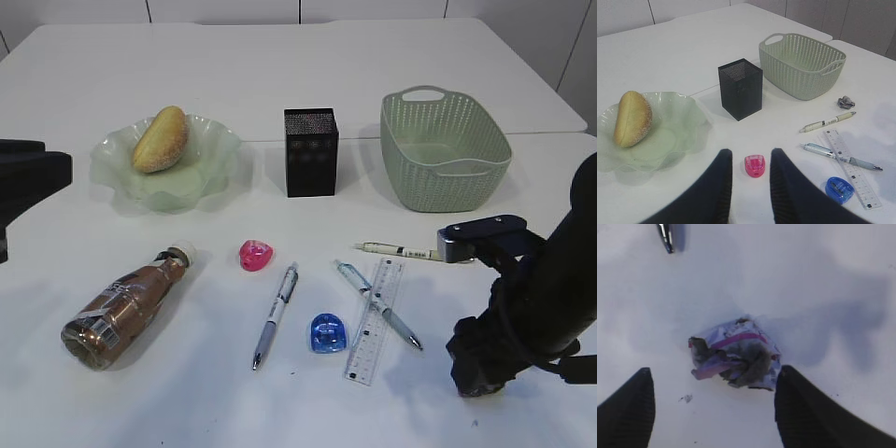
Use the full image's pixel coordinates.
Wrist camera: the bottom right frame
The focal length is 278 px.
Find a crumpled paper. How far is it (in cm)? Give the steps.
Position in the image: (734, 355)
Opposite edges: (731, 386), (737, 318)
Size in the image = √((737 - 731)² + (386 - 318)²) = 68 px
Real size ≈ 3.3 cm
Distance = focal length × real size / size in the image = 278 × 3.3 / 68 = 13.5 cm
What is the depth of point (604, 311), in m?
0.154
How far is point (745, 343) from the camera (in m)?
0.126
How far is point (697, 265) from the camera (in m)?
0.141
